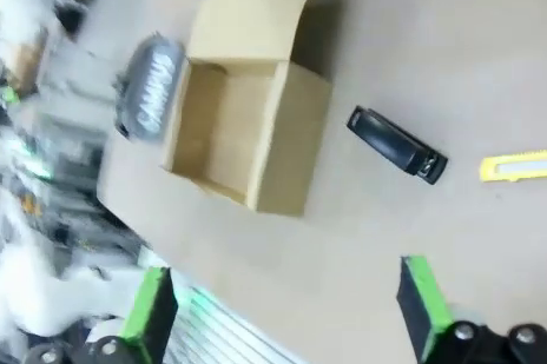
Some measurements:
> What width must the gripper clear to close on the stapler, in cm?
3.2
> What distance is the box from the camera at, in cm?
67.2
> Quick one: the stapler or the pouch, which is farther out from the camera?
pouch
